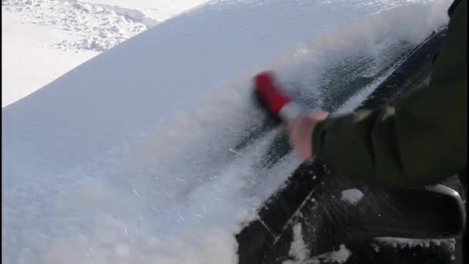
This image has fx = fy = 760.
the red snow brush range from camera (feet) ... 9.4
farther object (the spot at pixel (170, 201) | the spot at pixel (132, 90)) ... spot at pixel (132, 90)
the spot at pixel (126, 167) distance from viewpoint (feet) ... 9.1
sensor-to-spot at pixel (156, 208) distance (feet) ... 8.8
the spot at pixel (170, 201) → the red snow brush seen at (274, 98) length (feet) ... 1.8
